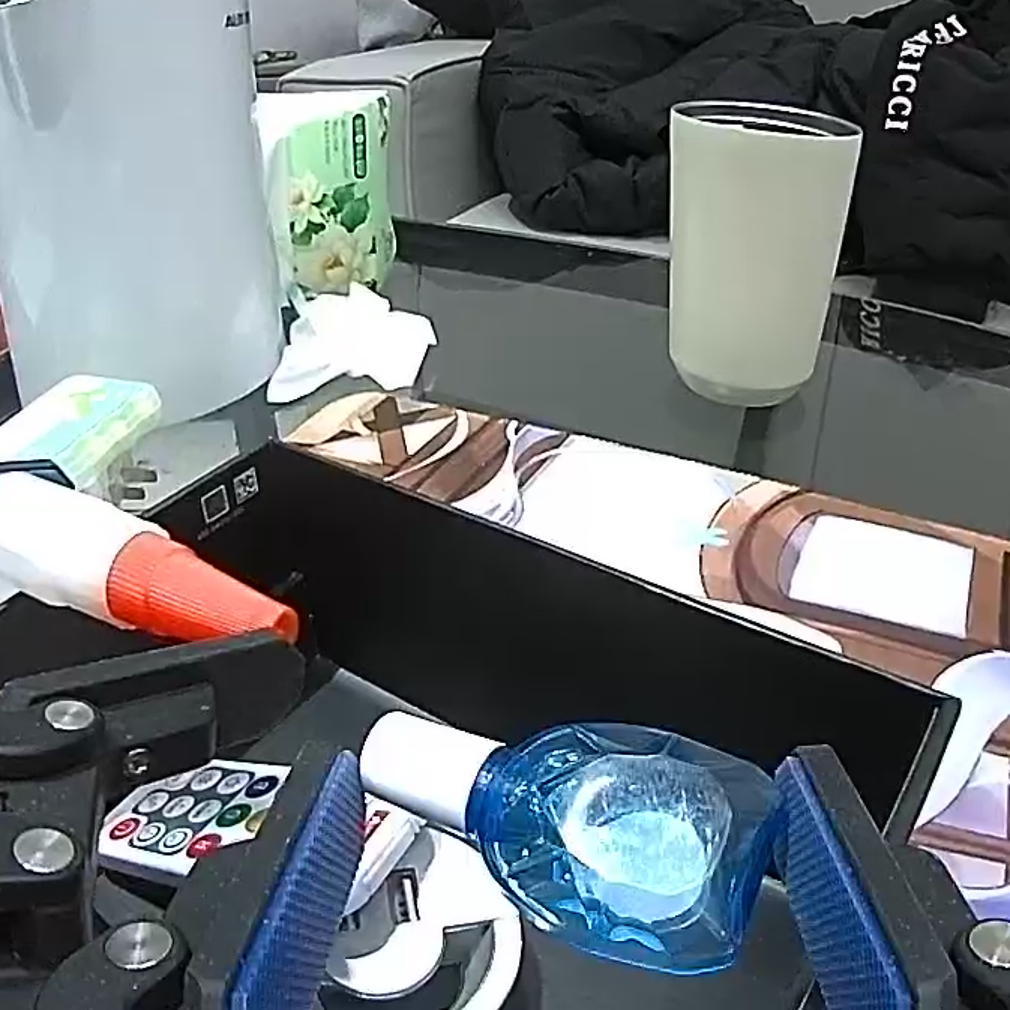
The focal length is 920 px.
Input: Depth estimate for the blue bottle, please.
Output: That's 104 mm.
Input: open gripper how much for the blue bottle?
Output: Just about 26 mm.
